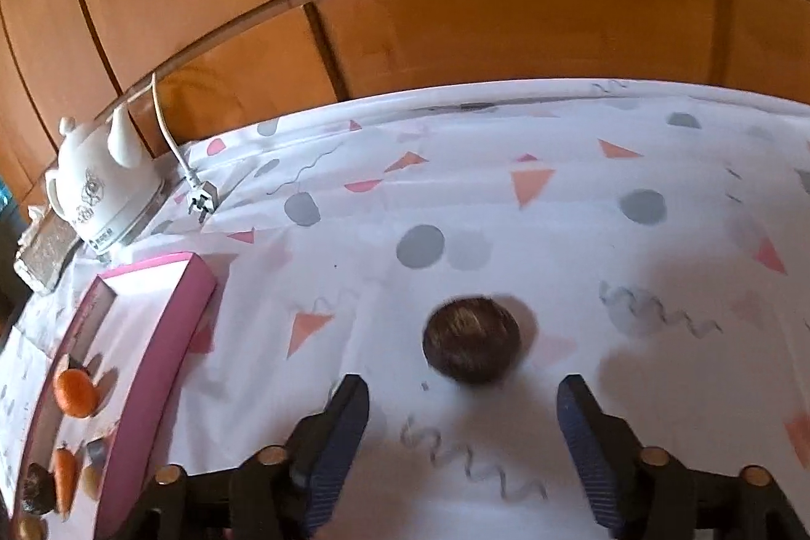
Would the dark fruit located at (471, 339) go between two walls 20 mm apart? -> No
